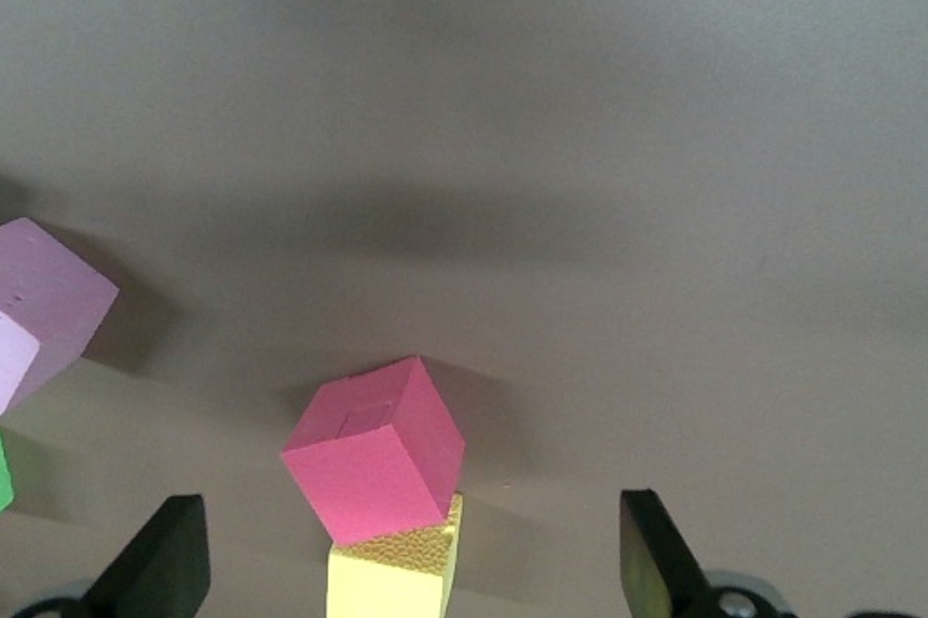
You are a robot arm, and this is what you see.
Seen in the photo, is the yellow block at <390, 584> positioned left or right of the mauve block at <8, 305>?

right

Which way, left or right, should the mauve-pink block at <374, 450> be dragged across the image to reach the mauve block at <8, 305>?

left

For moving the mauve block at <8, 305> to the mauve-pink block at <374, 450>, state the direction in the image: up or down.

down

